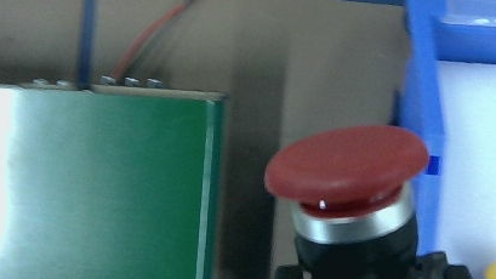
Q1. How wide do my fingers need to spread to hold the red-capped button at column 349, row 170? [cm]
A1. About 4.2 cm across.

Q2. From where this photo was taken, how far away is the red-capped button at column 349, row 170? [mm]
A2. 137 mm.

